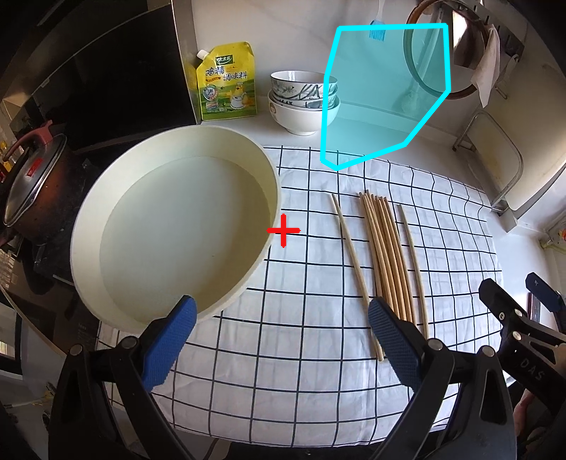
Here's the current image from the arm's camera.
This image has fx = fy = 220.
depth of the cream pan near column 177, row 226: 10.1 inches
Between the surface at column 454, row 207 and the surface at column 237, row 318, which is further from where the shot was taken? the surface at column 454, row 207
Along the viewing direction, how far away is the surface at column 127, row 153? 10.0 inches
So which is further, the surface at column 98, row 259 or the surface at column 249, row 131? the surface at column 249, row 131
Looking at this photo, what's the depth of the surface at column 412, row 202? 12.6 inches
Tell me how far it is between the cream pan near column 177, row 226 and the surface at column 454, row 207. 18.8 inches
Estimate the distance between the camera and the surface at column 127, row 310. 7.9 inches
